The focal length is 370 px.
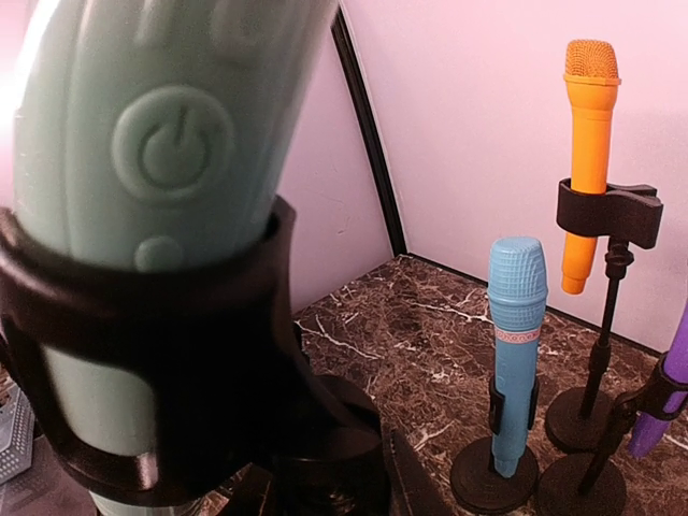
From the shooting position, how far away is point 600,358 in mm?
319

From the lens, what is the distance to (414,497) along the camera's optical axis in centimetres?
6.2

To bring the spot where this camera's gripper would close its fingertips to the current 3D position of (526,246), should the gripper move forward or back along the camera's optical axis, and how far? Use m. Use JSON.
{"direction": "forward", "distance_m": 0.128}

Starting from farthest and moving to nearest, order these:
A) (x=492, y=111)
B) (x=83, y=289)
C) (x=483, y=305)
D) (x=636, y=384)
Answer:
1. (x=483, y=305)
2. (x=492, y=111)
3. (x=636, y=384)
4. (x=83, y=289)

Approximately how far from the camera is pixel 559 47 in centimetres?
39.6

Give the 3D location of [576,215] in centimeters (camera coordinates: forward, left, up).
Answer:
(26.8, -20.8, 3.7)

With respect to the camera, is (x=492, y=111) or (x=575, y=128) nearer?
(x=575, y=128)

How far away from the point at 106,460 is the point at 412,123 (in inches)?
31.76

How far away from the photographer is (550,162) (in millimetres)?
506

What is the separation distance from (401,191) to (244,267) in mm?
891

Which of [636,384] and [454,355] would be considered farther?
[454,355]

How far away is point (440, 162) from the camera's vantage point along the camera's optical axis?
2.430 ft

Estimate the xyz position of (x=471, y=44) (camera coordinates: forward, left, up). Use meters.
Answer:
(0.525, -0.234, 0.365)

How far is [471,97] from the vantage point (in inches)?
23.14

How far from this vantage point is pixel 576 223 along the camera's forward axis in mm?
271

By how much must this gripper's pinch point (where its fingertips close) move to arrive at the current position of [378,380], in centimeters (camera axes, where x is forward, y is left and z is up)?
(50.0, -7.5, -15.2)

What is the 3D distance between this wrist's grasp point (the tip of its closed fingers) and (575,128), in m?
0.291

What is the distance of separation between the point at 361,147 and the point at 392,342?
0.501 meters

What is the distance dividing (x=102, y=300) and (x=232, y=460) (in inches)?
1.78

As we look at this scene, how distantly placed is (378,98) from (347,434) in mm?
862

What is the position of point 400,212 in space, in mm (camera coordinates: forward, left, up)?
(957, -175, 122)

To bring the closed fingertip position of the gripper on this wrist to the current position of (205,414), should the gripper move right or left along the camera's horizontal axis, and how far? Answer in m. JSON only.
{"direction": "left", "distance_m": 0.025}

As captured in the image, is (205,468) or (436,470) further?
(436,470)

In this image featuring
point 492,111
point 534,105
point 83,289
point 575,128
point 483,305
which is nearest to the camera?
point 83,289

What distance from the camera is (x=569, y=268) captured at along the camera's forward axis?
299 mm

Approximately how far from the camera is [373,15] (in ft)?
2.237

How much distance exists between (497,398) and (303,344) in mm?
524
